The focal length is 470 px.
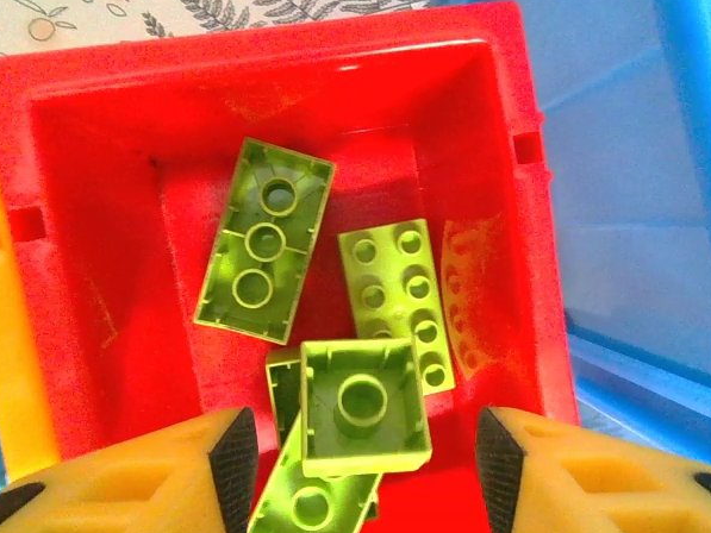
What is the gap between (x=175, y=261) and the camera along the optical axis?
17.2 cm

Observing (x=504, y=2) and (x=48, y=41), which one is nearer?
(x=504, y=2)

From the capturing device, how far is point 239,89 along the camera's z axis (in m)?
0.112

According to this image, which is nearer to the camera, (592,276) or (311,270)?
(592,276)

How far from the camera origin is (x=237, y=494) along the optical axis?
82 millimetres

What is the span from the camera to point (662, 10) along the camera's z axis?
84mm

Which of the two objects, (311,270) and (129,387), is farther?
(311,270)

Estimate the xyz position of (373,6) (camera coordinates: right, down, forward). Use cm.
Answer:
(0.7, -10.1, 17.7)

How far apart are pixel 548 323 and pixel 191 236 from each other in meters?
0.126

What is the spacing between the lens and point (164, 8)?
16.9cm

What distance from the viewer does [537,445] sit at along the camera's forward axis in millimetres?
72

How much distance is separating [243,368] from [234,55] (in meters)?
0.117

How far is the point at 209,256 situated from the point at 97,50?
0.089m

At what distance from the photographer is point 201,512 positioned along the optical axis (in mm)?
66

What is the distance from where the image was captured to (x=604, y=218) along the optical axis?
4.94 inches

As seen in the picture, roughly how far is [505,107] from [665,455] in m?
0.077

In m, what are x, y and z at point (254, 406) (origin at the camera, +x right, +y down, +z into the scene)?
(-0.039, 0.054, 0.180)

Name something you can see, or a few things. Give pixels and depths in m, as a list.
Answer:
- square green lego (363, 405): 0.133 m
